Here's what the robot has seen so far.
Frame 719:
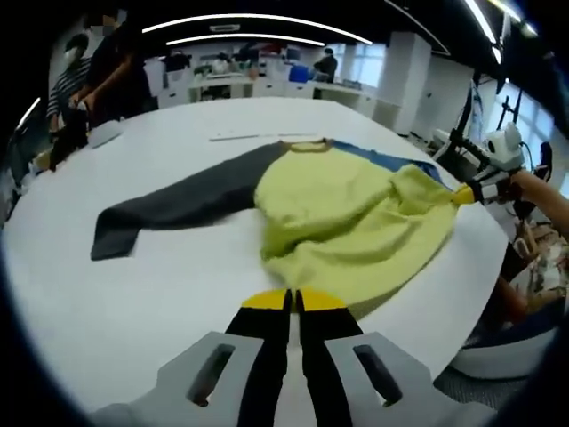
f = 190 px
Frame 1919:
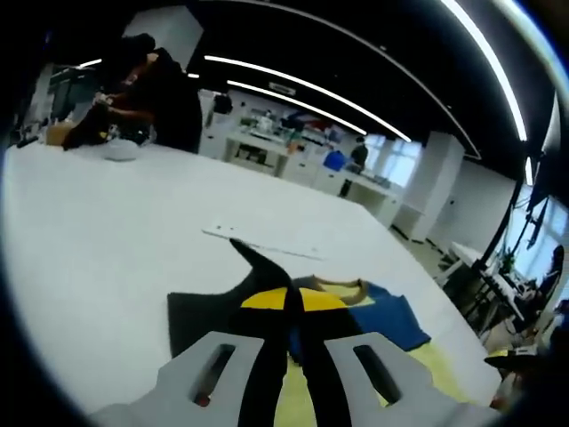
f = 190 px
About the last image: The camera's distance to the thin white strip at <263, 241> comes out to 41 centimeters.
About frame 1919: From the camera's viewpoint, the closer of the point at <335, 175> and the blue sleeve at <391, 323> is the blue sleeve at <391, 323>.
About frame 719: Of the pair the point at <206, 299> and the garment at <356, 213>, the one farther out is the garment at <356, 213>.
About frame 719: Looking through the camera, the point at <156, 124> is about 53 centimeters away.
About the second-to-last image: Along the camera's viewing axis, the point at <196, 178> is 29 centimeters out.
